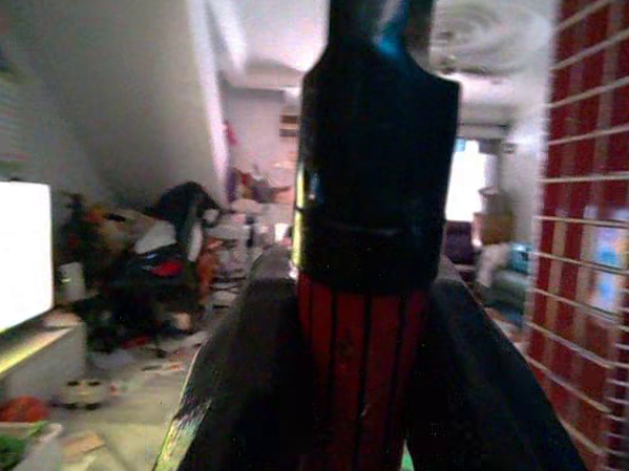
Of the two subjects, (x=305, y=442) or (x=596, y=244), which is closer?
(x=305, y=442)

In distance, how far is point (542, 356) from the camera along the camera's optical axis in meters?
0.555

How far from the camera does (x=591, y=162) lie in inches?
18.56

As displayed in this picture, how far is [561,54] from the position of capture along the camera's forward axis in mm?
521

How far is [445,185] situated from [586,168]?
20.27 inches

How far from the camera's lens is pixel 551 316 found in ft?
1.773

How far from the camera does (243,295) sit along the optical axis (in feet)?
0.227

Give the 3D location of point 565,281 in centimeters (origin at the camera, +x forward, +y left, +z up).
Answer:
(52.0, -30.6, -5.6)

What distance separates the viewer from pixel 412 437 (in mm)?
63

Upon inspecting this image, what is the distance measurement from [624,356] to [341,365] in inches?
19.16

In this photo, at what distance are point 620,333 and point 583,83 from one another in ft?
0.908

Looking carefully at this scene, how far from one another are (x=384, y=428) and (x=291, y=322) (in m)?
0.023

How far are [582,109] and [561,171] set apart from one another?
0.076 m

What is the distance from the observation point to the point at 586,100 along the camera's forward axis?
1.561ft

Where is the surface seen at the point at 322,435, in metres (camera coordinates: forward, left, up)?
(0.069, -0.001, -0.033)

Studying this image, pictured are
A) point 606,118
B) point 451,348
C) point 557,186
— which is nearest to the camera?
point 451,348

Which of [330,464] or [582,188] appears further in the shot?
[582,188]

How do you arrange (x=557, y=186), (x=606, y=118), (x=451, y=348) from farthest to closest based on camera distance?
(x=557, y=186)
(x=606, y=118)
(x=451, y=348)

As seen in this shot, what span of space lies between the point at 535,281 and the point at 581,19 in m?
0.326

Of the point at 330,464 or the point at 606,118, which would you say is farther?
the point at 606,118

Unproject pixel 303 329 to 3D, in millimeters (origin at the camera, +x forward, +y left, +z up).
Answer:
(65, 2, -14)

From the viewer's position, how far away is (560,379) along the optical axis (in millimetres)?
517

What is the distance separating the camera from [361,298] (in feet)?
0.190
